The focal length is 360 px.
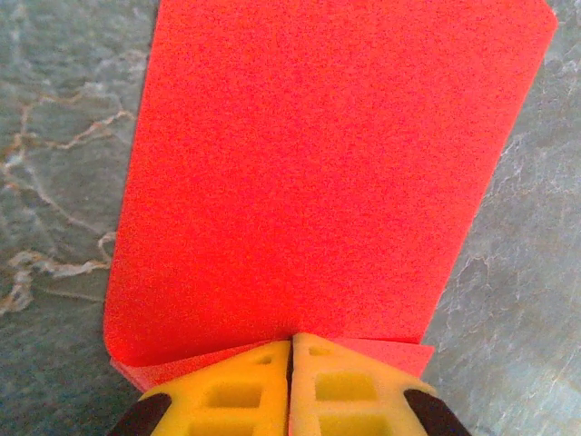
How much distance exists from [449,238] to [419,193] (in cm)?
2.7

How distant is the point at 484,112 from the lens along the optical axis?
11.2 cm

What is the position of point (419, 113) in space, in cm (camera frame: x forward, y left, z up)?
(9.4, -3.5, 2.8)

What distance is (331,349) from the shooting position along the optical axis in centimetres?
8.0

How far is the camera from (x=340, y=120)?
7.9 centimetres

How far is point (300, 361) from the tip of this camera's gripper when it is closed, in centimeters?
2.1

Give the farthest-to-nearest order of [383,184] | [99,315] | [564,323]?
[564,323] → [383,184] → [99,315]

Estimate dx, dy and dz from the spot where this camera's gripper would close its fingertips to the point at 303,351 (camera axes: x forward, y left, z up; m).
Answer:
(-0.016, -0.003, 0.006)

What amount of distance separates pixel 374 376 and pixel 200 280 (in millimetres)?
39

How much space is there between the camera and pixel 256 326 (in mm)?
83

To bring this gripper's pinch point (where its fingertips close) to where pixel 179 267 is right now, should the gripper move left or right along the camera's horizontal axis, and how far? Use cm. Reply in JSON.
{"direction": "left", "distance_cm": 2.2}

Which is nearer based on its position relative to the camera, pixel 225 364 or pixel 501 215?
pixel 225 364

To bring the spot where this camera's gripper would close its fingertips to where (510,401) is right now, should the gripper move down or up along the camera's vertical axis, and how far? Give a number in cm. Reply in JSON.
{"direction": "down", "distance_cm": 7.6}

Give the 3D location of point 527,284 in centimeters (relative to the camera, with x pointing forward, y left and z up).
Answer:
(17.8, -12.1, -3.3)

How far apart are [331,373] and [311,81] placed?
59 millimetres

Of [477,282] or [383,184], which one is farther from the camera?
[477,282]

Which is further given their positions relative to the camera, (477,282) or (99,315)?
(477,282)

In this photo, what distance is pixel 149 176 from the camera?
0.198 feet

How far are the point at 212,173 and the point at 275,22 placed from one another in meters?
0.029

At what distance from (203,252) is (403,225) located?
0.200 feet

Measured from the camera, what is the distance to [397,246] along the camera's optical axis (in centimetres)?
10.5

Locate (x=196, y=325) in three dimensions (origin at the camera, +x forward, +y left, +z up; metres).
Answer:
(0.074, 0.019, -0.022)

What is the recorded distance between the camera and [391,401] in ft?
0.195

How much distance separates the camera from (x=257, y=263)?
7.8 centimetres

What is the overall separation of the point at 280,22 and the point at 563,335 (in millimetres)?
285

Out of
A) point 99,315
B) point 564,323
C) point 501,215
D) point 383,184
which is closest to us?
point 99,315

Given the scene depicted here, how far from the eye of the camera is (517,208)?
0.148 meters
